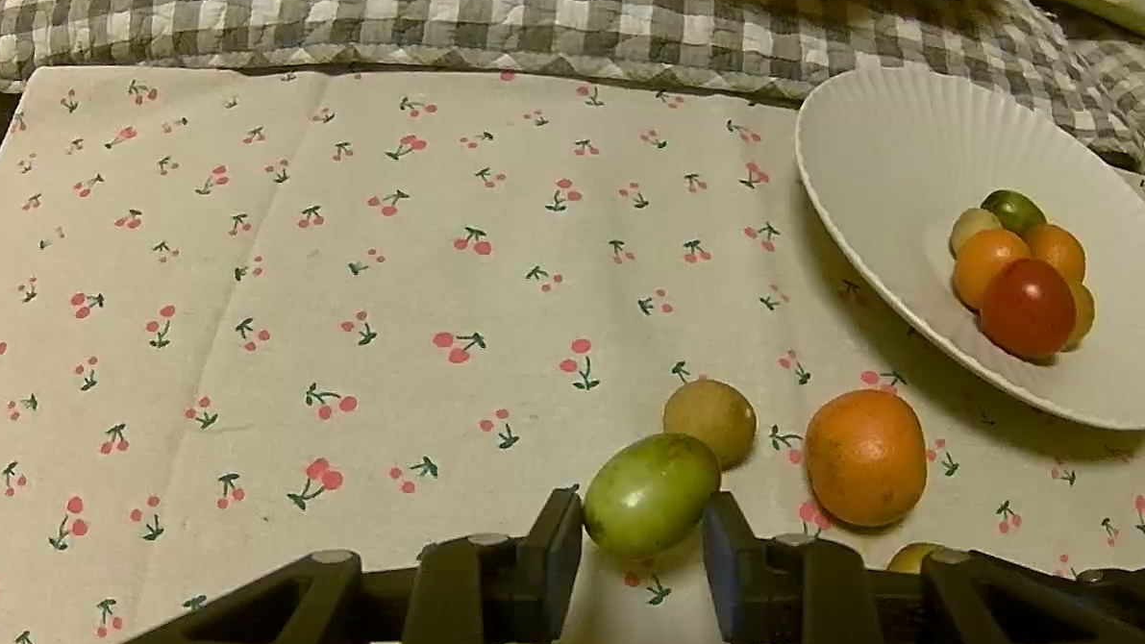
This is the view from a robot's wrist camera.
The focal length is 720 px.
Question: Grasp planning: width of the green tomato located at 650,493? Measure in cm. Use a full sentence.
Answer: The width of the green tomato located at 650,493 is 3.4 cm.

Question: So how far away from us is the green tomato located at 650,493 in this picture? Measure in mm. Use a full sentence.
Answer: The camera sees the green tomato located at 650,493 at a depth of 160 mm.

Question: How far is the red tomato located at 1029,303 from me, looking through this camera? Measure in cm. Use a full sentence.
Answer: In this image, the depth of the red tomato located at 1029,303 is roughly 23.1 cm.

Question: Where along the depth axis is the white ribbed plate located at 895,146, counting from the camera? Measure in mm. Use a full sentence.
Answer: The white ribbed plate located at 895,146 lies at roughly 315 mm from the camera.

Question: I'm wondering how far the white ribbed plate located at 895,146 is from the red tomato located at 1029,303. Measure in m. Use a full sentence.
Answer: Measured point to point, the red tomato located at 1029,303 and the white ribbed plate located at 895,146 are 0.116 m apart.

